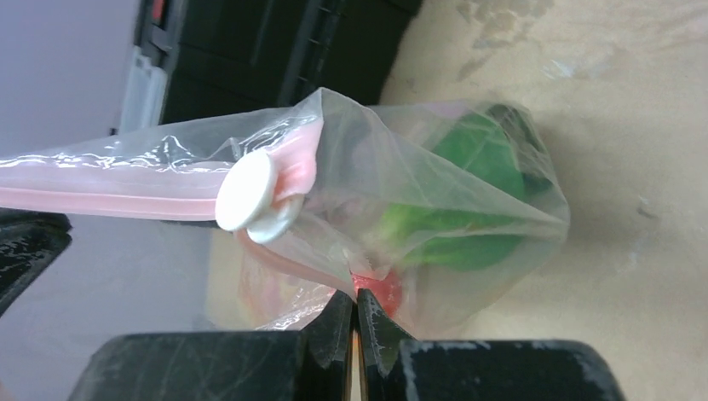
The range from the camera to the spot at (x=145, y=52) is 33.3 cm.
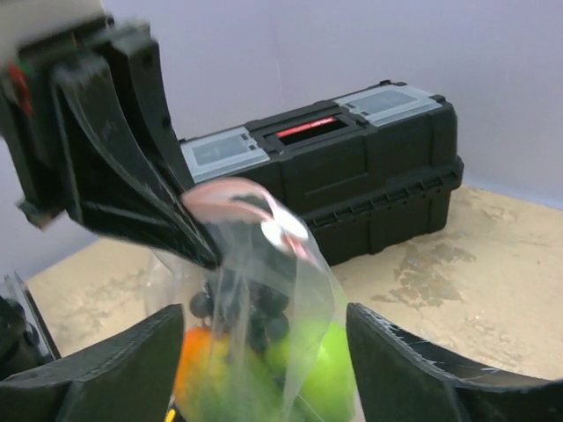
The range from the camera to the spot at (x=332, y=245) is 56.6 cm.
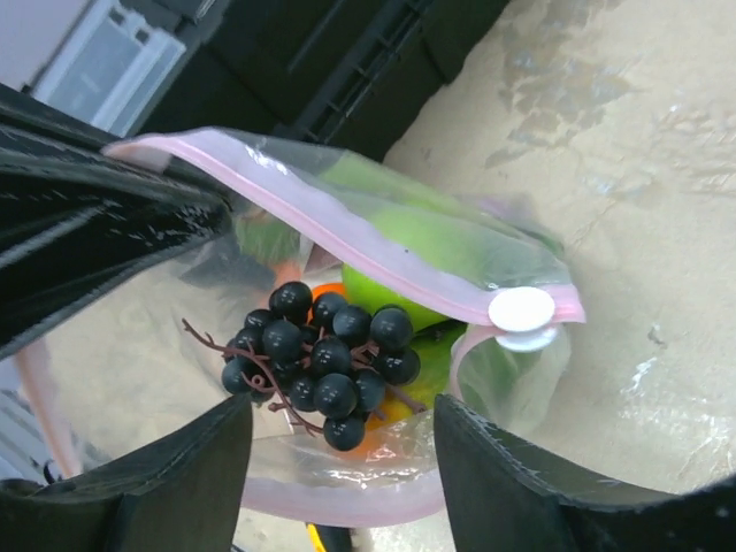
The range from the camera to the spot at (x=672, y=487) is 29.7 cm.
